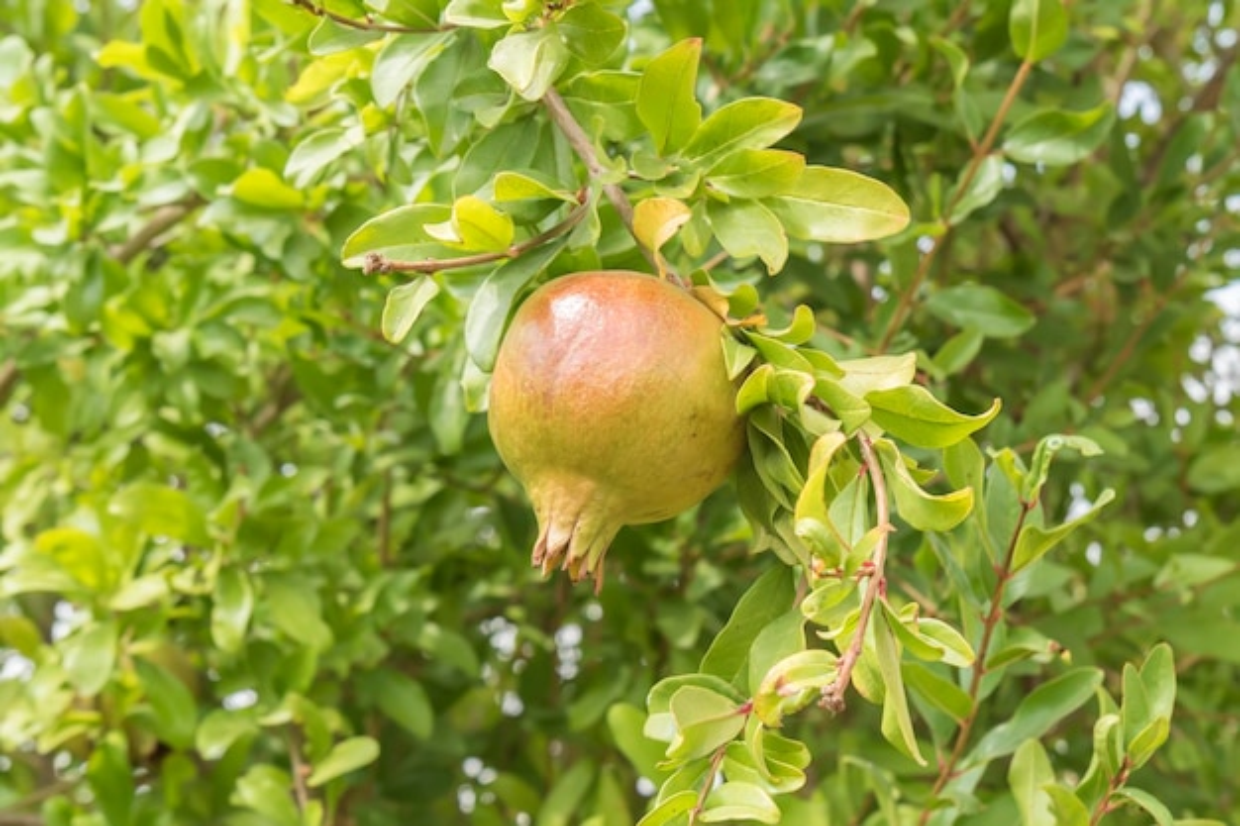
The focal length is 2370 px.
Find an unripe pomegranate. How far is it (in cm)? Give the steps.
Position in the image: (613, 411)
Edges: (581, 577), (632, 276)
Apparent size = √((632 − 581)² + (577 − 276)²) = 305 px
Actual size ≈ 8.8 cm
Depth = focal length × actual size ÷ apparent size = 2370 × 8.8 ÷ 305 = 68.4 cm
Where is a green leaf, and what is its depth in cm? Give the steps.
Position in the image: (894, 692)
Edges: (878, 613), (918, 763)
Apparent size = √((918 − 878)² + (763 − 613)²) = 155 px
Actual size ≈ 4.3 cm
Depth = focal length × actual size ÷ apparent size = 2370 × 4.3 ÷ 155 = 65.7 cm
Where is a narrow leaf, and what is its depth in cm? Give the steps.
Position in the image: (838, 206)
Edges: (765, 203), (908, 212)
Apparent size = √((908 − 765)² + (212 − 203)²) = 143 px
Actual size ≈ 4.4 cm
Depth = focal length × actual size ÷ apparent size = 2370 × 4.4 ÷ 143 = 72.9 cm
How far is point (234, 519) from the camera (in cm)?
109.2
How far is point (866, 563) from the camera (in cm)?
64.6
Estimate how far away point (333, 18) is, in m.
0.770
